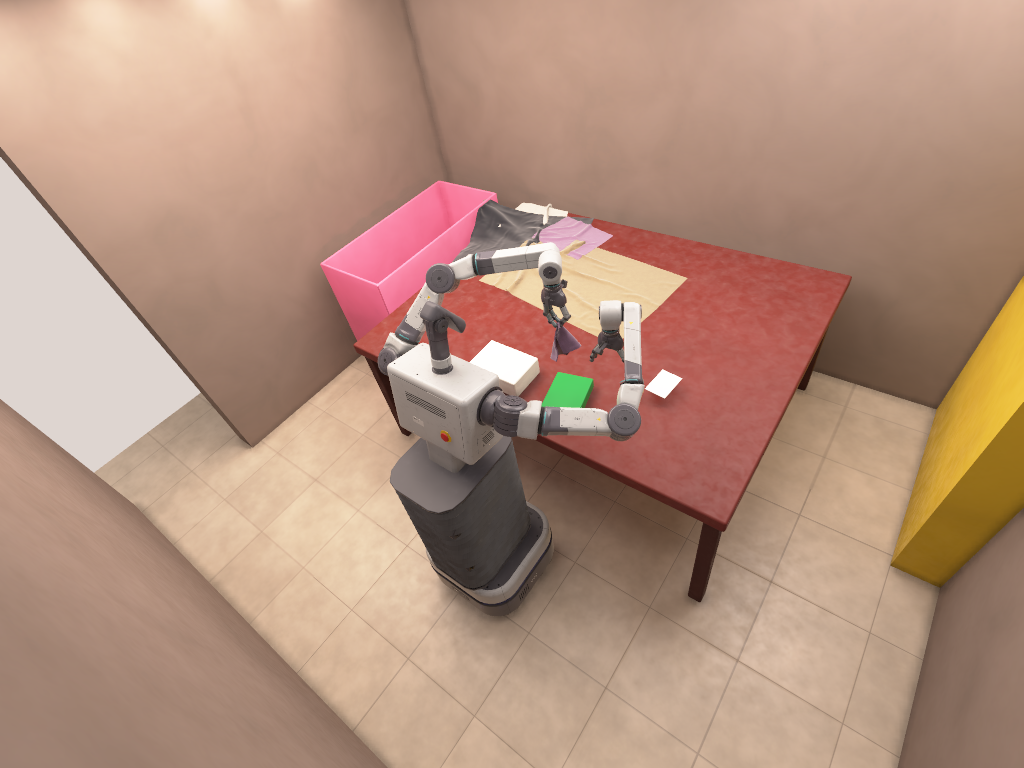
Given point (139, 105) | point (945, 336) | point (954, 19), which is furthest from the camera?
point (945, 336)

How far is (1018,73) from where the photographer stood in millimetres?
1810

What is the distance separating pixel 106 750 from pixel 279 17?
9.975 feet

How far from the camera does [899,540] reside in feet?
7.609

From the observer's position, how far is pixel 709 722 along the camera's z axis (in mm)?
2009

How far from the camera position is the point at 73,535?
4.273 ft

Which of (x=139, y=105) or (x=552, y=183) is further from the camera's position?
(x=552, y=183)

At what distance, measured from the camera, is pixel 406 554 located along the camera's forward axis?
8.771 ft

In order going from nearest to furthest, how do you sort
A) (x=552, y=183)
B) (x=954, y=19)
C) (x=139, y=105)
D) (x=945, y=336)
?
(x=954, y=19) < (x=139, y=105) < (x=945, y=336) < (x=552, y=183)

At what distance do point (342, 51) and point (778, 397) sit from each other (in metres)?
2.818

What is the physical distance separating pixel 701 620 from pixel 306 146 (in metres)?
3.071

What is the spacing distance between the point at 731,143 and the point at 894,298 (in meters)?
1.068

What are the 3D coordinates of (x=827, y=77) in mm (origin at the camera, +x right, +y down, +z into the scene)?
(1258, -1223, 2133)

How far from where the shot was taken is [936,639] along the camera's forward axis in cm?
199.6

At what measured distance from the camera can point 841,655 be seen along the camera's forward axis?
209.2 cm

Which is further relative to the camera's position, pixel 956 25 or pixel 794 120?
pixel 794 120

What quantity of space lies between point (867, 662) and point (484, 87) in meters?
3.391

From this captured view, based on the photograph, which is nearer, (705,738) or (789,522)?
(705,738)

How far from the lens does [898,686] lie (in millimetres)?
1996

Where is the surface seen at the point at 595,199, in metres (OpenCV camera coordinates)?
(0.500, -1.105, 3.203)

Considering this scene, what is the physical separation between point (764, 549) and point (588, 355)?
1.188 metres

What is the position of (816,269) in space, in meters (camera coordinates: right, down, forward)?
(1.453, -0.546, 2.551)

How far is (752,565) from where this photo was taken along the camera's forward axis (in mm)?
2380
